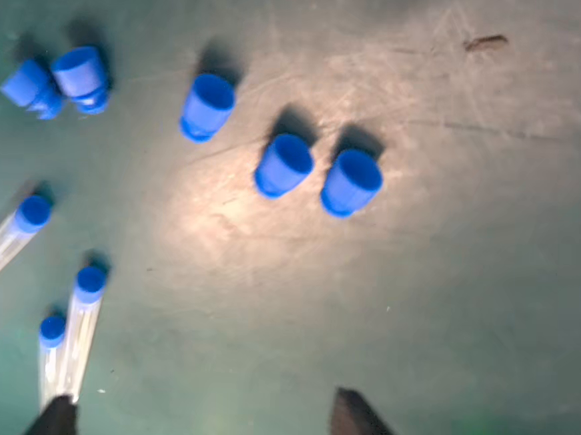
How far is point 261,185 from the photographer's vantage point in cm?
15.7

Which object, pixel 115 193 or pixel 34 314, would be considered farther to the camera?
pixel 34 314

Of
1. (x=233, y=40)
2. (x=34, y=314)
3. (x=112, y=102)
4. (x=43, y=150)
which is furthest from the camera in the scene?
(x=34, y=314)

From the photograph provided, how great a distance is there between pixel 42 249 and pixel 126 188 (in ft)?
0.263

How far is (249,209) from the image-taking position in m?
0.180

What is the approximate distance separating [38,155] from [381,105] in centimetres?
14.6

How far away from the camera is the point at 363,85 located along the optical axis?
0.141 meters

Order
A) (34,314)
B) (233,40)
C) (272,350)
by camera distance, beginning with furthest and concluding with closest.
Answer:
(34,314), (272,350), (233,40)

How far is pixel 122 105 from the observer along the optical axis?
6.26 inches

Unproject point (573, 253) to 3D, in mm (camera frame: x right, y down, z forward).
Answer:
(86, 9, 166)

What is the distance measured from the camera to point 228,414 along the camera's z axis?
0.935 feet

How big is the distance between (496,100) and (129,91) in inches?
4.62

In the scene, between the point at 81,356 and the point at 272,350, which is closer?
the point at 272,350

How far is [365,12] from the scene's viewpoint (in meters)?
0.127

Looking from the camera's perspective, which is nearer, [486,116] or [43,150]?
[486,116]

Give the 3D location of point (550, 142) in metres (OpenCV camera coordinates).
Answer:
(0.071, -0.021, 0.144)

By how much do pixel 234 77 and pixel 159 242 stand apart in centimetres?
8.9

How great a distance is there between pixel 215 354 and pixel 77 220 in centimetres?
10.1

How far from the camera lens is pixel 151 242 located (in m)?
0.204

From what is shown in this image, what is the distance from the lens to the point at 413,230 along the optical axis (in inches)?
6.78

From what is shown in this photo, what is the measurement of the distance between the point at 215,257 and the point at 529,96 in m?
0.127

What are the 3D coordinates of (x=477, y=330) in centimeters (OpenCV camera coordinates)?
(6.8, 3.9, 19.6)

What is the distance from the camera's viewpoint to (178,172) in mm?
175
